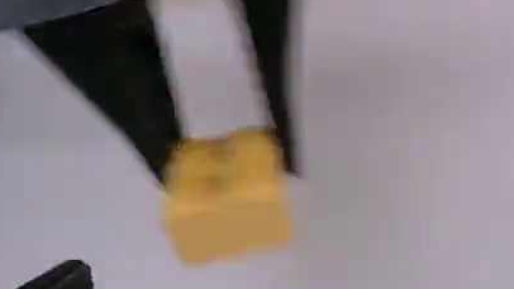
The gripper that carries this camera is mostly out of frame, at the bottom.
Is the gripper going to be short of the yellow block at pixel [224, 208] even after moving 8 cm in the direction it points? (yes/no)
no
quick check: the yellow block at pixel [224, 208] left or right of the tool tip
left
